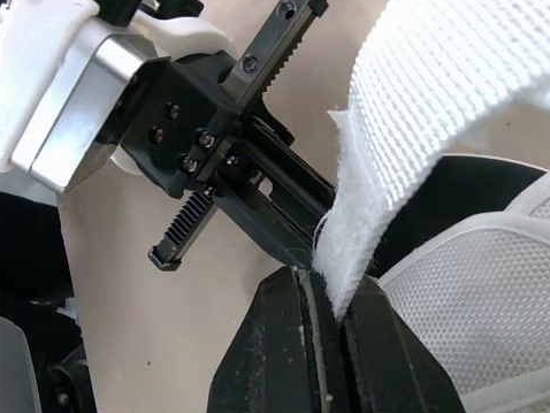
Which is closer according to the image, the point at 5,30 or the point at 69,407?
the point at 5,30

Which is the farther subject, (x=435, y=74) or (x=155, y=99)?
(x=155, y=99)

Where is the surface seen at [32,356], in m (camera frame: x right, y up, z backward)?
(-0.189, -0.116, -0.340)

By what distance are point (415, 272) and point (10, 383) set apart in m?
0.31

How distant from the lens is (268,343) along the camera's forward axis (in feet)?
0.21

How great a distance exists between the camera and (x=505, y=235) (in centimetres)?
11.8

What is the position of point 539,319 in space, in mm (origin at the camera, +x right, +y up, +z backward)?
(63, -27, -106)

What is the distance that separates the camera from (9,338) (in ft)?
1.08

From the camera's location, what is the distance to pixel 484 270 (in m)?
0.12

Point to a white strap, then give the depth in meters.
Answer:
[445, 94], 0.060 meters

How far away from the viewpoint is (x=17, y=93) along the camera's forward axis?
0.339 ft

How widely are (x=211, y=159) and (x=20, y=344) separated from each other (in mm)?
275

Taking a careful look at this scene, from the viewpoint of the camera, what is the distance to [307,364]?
61mm

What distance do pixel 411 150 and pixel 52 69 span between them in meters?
0.08

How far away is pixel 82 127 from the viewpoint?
0.11 m

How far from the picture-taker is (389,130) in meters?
0.07

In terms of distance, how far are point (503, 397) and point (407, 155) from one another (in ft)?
0.24

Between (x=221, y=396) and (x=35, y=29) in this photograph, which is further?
(x=35, y=29)
